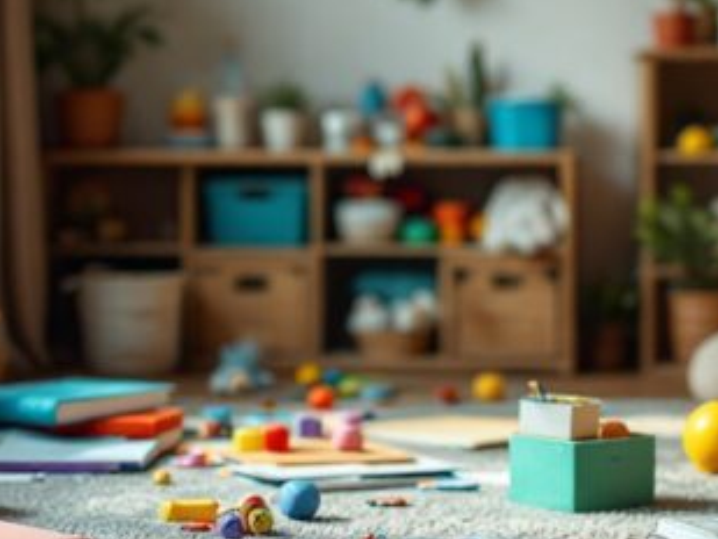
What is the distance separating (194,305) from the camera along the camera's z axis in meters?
5.10

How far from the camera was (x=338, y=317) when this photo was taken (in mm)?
5440

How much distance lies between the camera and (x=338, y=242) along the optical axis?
17.0 ft

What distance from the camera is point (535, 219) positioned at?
4.88 m

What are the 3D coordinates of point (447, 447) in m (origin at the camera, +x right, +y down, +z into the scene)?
(0.18, 0.37, 3.51)

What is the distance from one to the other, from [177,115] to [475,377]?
1.24 meters

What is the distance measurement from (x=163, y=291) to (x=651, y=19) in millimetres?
1746

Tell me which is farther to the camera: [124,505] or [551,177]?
[551,177]

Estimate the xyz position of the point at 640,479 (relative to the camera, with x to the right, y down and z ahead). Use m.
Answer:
(0.47, 0.35, 2.85)

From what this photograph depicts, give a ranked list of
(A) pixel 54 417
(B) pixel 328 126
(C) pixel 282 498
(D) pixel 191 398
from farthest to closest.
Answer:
(B) pixel 328 126, (D) pixel 191 398, (A) pixel 54 417, (C) pixel 282 498

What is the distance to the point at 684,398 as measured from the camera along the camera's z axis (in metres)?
4.37

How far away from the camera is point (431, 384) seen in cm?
465

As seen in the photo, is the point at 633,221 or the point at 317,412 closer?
the point at 317,412

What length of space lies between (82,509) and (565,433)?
2.66 ft

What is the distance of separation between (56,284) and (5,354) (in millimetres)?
730

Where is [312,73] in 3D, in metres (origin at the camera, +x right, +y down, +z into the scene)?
(-0.15, -0.63, 5.37)

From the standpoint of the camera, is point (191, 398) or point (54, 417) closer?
point (54, 417)

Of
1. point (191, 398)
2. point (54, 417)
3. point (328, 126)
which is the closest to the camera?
point (54, 417)

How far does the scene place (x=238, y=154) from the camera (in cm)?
505

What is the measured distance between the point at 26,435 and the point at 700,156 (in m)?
2.38

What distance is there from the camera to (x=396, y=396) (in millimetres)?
4403

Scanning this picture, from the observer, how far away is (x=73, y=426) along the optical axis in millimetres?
3505

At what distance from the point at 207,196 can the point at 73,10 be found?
30.4 inches
